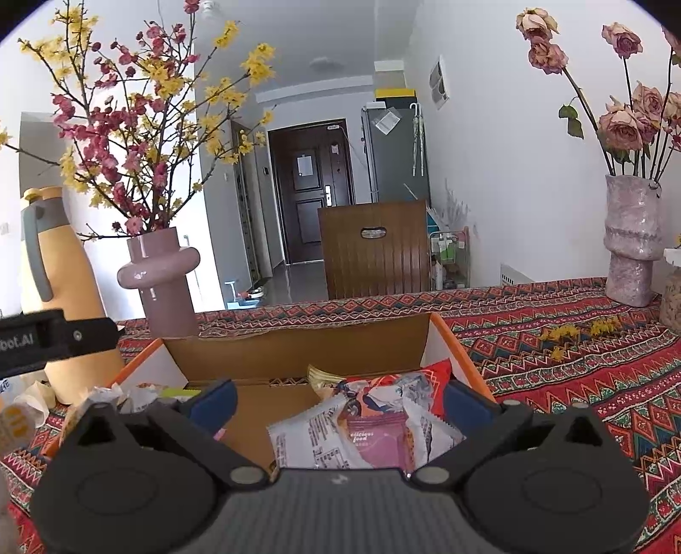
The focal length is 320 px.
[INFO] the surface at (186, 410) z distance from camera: 8.6 cm.
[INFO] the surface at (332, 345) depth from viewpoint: 33.1 cm.
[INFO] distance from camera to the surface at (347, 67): 304.1 cm.
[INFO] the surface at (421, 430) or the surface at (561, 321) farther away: The surface at (561, 321).
